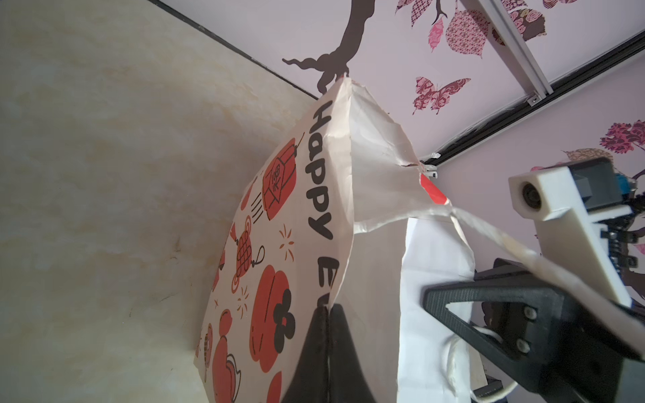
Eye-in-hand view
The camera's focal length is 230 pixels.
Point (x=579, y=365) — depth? ~0.136 m
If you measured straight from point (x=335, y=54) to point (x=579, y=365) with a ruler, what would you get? ~0.685 m
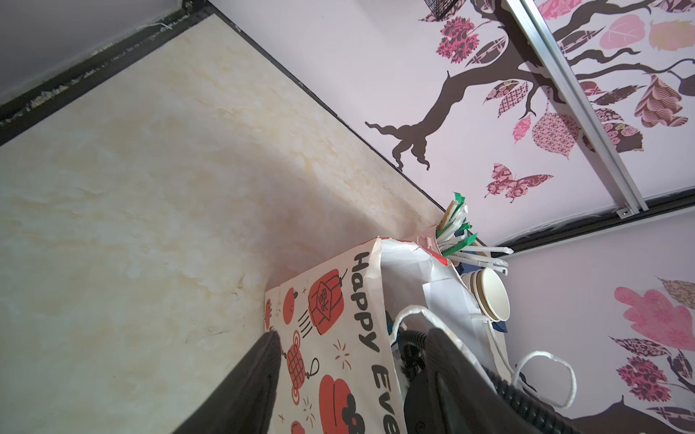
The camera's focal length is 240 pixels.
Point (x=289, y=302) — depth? ~0.300 m
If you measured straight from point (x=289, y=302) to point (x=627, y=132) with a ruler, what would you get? ~0.847 m
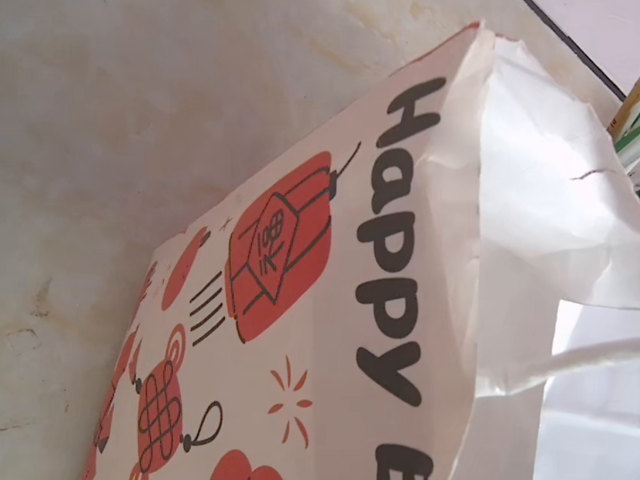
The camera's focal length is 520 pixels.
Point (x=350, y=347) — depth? ~0.117 m
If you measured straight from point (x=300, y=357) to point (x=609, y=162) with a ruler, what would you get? ~0.131 m
